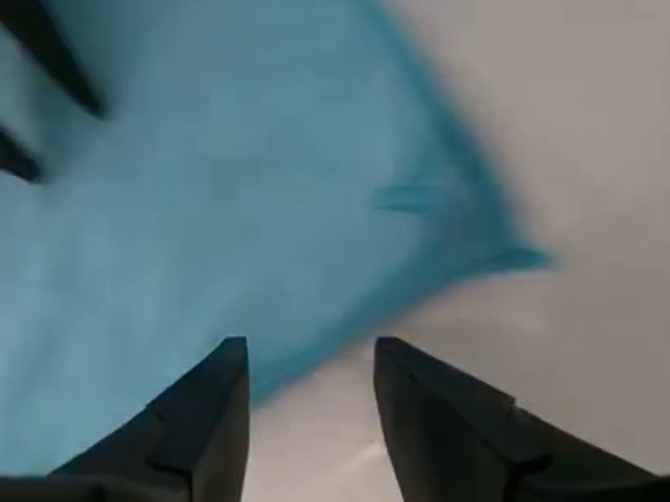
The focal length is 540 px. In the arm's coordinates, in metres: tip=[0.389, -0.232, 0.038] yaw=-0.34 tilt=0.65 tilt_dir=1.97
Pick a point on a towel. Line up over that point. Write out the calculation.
Towel: pixel (176, 206)
Going straight down, the gripper lands at: (375, 364)
Error right in the picture: about -0.067 m
Error up in the picture: about 0.052 m
Picture right, in the arm's axes = (cos(yaw), sin(yaw)) = (cos(-0.34), sin(-0.34)) = (0.943, -0.333)
Picture up, in the arm's axes = (-sin(yaw), cos(yaw)) = (0.333, 0.943)
Move = error right * picture right + error up * picture up = -0.067 * (0.943, -0.333) + 0.052 * (0.333, 0.943) = (-0.046, 0.071) m
Target = tip + move = (0.389, -0.232) + (-0.046, 0.071) = (0.343, -0.161) m
Distance to move = sqrt((-0.046)^2 + 0.071^2) = 0.085 m
Lined up to begin with (within 0.02 m)? 0.085 >= 0.02, so no
